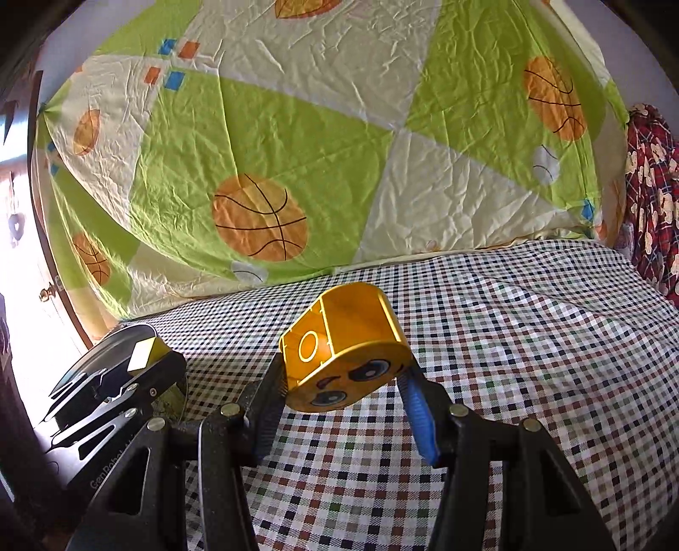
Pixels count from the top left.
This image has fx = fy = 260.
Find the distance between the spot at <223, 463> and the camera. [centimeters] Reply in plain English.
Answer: It's 5.2 centimeters away.
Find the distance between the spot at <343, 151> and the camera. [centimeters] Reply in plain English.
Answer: It's 32.9 centimeters away.
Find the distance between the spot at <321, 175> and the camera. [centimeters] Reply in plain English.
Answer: It's 34.7 centimeters away.
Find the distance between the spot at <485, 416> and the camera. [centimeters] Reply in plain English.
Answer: It's 15.2 centimeters away.
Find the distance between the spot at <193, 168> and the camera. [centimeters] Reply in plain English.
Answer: It's 34.1 centimeters away.
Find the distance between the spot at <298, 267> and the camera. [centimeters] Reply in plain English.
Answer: It's 43.3 centimeters away.
